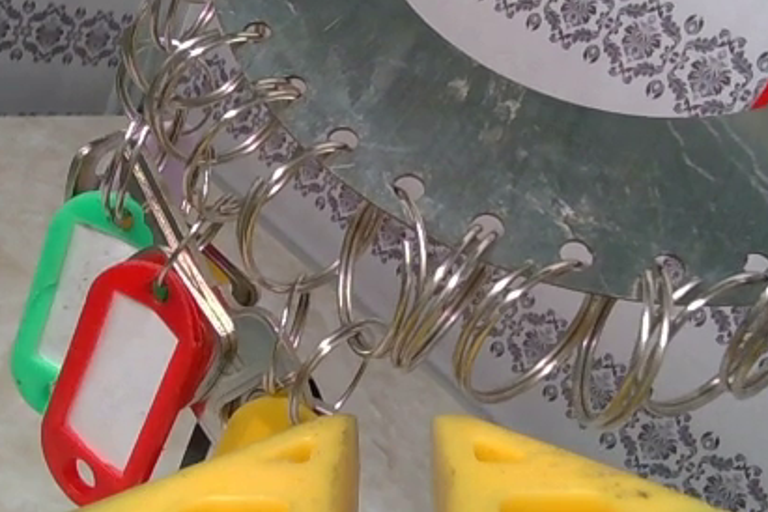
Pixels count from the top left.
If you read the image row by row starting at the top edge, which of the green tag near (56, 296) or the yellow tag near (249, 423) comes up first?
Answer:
The green tag.
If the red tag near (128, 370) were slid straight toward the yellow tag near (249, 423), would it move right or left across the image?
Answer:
Right.
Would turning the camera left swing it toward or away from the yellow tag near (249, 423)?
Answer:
Toward.
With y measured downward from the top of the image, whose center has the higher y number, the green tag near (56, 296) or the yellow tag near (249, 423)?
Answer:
The yellow tag.
